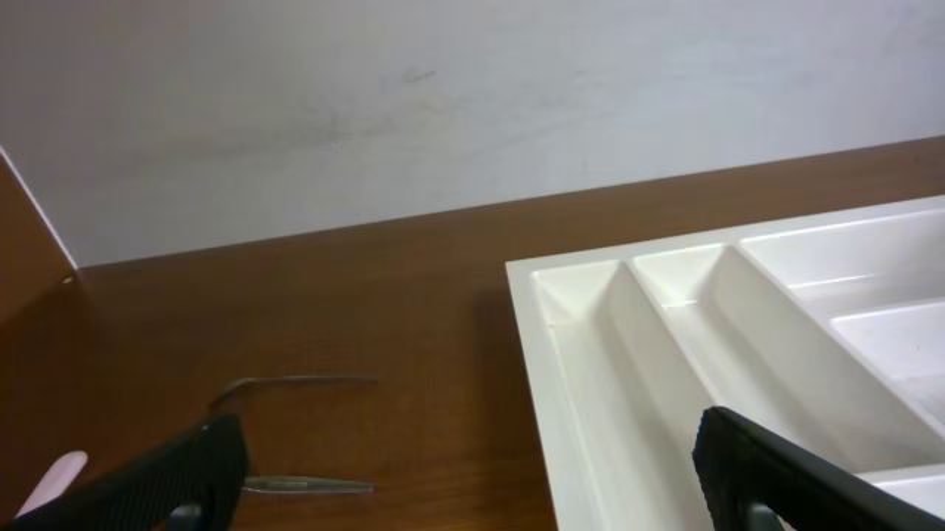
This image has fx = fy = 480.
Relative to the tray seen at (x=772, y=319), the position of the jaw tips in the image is lower.
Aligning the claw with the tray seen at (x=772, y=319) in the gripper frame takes 197 mm right and 97 mm down.
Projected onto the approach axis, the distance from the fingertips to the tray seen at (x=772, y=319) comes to 196 mm.
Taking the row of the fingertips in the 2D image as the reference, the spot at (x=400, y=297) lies above it.
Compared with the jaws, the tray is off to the right.
